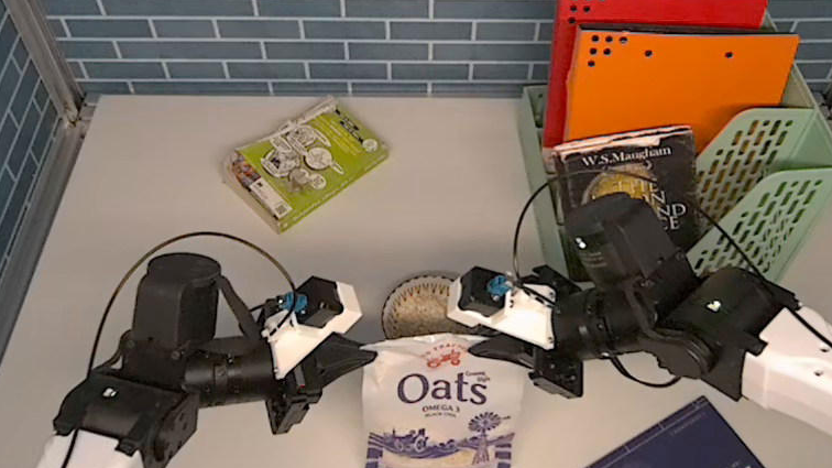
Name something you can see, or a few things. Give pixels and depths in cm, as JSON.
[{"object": "red folder", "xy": [577, 9], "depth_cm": 93.5}, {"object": "orange folder", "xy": [619, 80], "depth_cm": 90.4}, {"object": "green comic paperback book", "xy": [285, 171], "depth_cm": 110.7}]
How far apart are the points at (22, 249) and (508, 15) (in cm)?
74.9
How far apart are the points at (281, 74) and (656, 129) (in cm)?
59.6
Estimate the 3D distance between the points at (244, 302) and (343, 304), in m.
0.079
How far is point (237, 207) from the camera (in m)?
1.108
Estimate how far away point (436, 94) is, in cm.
127.6
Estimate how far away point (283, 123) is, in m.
1.145
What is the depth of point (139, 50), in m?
1.202
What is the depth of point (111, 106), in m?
1.228
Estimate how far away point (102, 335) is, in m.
0.600
